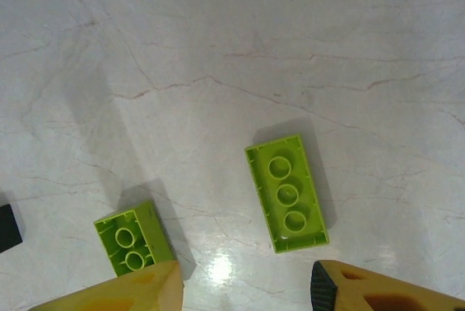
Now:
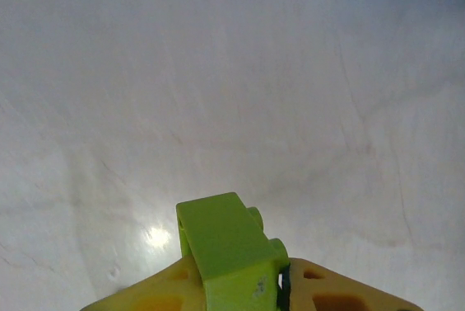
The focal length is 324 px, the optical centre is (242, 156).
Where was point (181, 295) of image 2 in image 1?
on the gripper
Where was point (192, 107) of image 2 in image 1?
out of view
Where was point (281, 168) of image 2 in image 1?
[44, 60]
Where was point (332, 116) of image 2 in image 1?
[61, 6]
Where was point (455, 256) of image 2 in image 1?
[191, 88]
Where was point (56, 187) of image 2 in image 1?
out of view
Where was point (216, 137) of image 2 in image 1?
out of view
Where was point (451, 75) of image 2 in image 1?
out of view
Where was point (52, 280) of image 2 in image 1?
out of view
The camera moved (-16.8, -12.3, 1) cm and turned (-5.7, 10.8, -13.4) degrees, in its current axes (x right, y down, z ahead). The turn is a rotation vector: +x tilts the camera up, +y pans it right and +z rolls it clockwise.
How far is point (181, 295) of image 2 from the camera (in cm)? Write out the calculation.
Same point in image 1: it moves with the camera, so can't triangulate
Estimated depth ~ 7.0 cm
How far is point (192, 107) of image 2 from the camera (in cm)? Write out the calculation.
Same point in image 1: out of view, so can't triangulate
Estimated depth ~ 16.5 cm
